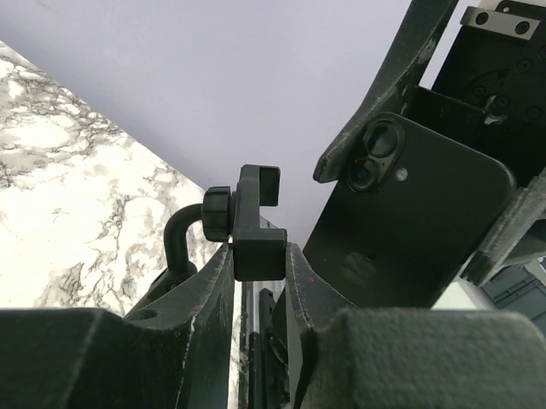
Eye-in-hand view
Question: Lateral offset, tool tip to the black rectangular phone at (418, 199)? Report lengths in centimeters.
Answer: 6.8 to the right

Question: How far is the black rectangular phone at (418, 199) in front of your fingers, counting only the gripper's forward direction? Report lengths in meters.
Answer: 0.013

